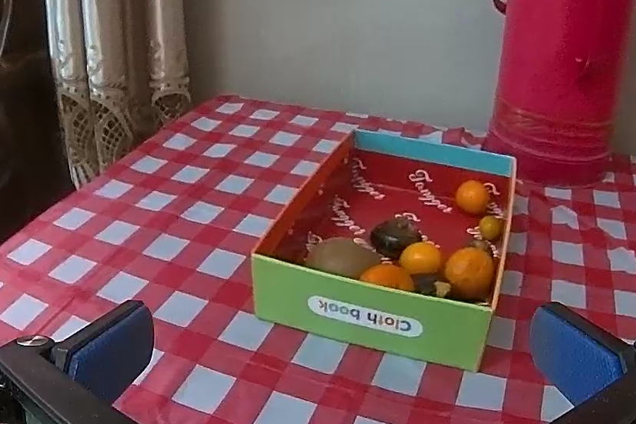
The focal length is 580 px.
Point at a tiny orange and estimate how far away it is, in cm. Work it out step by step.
Location: (393, 276)
Edge pixels: (365, 270), (413, 280)
Span in pixels = sqrt((413 - 365)**2 + (280 - 270)**2) = 49 px
Physical span ~ 3.3 cm
Distance from the camera = focal length * physical span / span in pixels = 580 * 3.3 / 49 = 39.1 cm
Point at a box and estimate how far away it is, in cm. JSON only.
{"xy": [380, 175], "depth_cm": 57.9}
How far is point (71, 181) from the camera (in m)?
0.880
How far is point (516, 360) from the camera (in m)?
0.370
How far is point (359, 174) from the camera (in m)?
0.585
